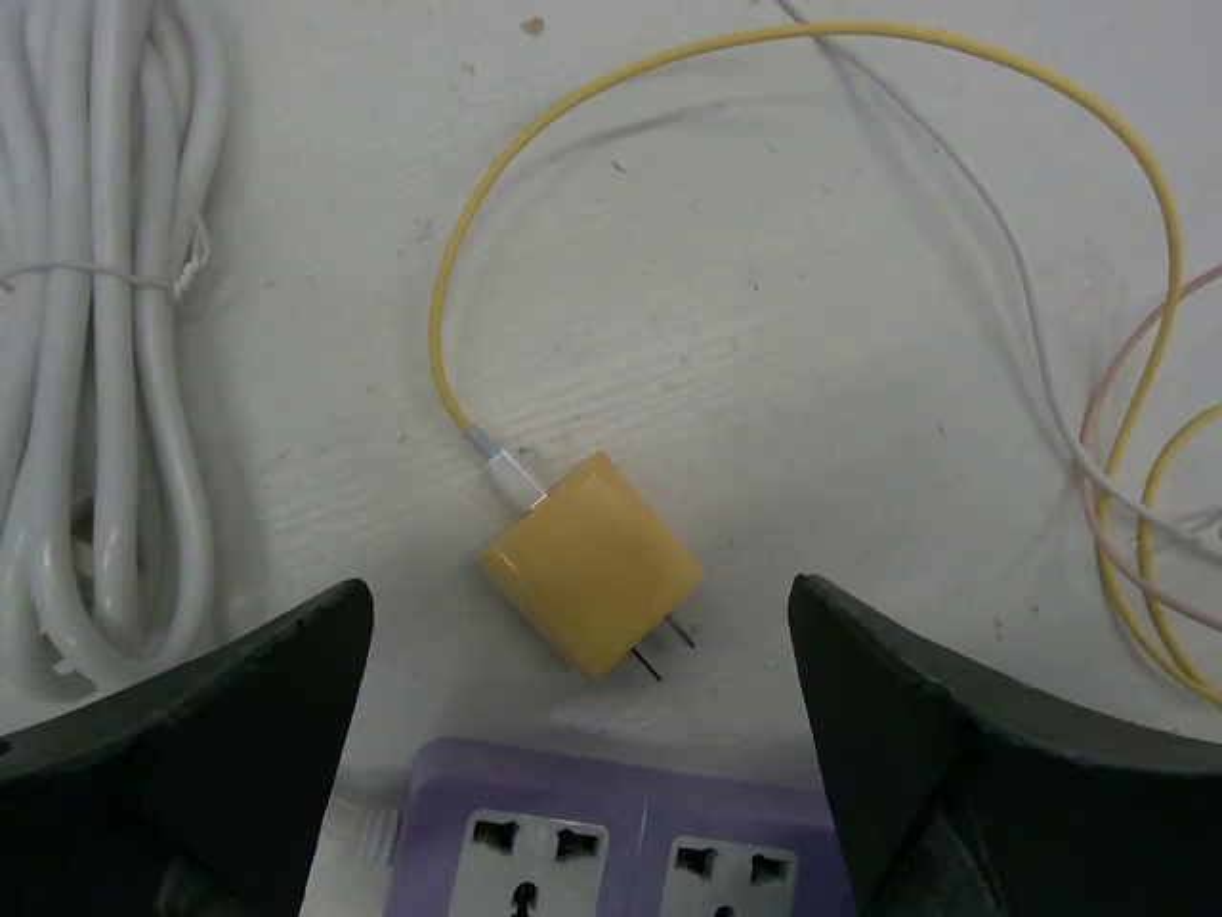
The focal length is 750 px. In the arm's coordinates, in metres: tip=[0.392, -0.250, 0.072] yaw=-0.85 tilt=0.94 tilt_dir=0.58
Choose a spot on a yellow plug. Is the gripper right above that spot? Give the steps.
Yellow plug: at (589, 587)
Spot straight below the gripper: (563, 577)
Error right in the picture ≈ 0.006 m
Error up in the picture ≈ -0.002 m
Picture right, in the arm's axes = (cos(yaw), sin(yaw)) = (cos(-0.85), sin(-0.85)) = (0.660, -0.751)
Picture up, in the arm's axes = (-sin(yaw), cos(yaw)) = (0.751, 0.660)
Move = error right × picture right + error up × picture up = 0.006 × (0.660, -0.751) + (-0.002) × (0.751, 0.660) = (0.002, -0.006) m
New position = tip + move = (0.392, -0.250) + (0.002, -0.006) = (0.394, -0.256) m
Distance to move = √(0.002² + (-0.006)²) = 0.006 m
Lined up (within 0.02 m)? 0.006 < 0.02, so yes
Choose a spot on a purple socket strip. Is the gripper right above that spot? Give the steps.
Purple socket strip: at (573, 845)
Spot straight below the gripper: (563, 577)
Error right in the picture ≈ 0.003 m
Error up in the picture ≈ -0.061 m
Picture right, in the arm's axes = (cos(yaw), sin(yaw)) = (cos(-0.85), sin(-0.85)) = (0.660, -0.751)
Picture up, in the arm's axes = (-sin(yaw), cos(yaw)) = (0.751, 0.660)
Move = error right × picture right + error up × picture up = 0.003 × (0.660, -0.751) + (-0.061) × (0.751, 0.660) = (-0.044, -0.043) m
New position = tip + move = (0.392, -0.250) + (-0.044, -0.043) = (0.348, -0.293) m
Distance to move = √((-0.044)² + (-0.043)²) = 0.062 m
Lined up (within 0.02 m)? 0.062 ≥ 0.02, so no
